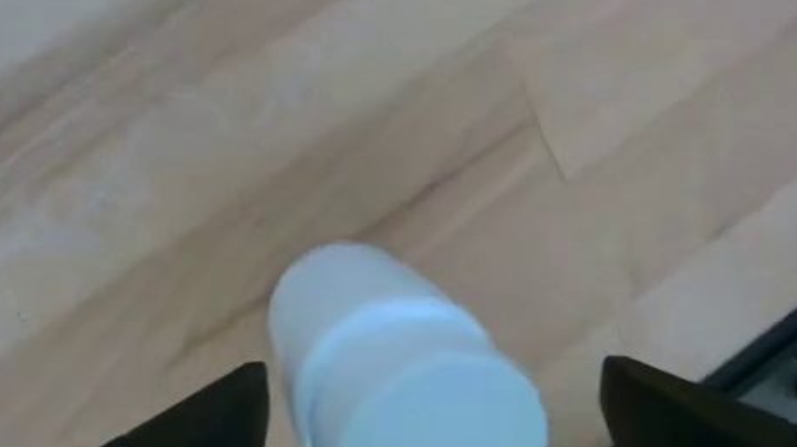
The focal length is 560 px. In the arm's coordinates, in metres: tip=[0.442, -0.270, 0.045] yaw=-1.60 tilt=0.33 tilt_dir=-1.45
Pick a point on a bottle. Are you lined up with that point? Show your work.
Bottle: at (401, 401)
Going straight down, the gripper lands at: (431, 375)
Gap right in the picture ≈ -0.015 m
Gap up in the picture ≈ 0.010 m (measured parallel to the ground, though from here the point appears below the landing spot)
Picture right, in the arm's axes = (cos(yaw), sin(yaw)) = (cos(-1.60), sin(-1.60)) = (-0.029, -1.000)
Picture up, in the arm's axes = (-sin(yaw), cos(yaw)) = (1.000, -0.029)
Move = gap right * picture right + gap up * picture up = -0.015 * (-0.029, -1.000) + 0.010 * (1.000, -0.029) = (0.010, 0.015) m
Target = tip + move = (0.442, -0.270) + (0.010, 0.015) = (0.452, -0.255) m
Length of the move = sqrt(0.010^2 + 0.015^2) = 0.018 m
Lined up (within 0.02 m)? 0.018 < 0.02, so yes
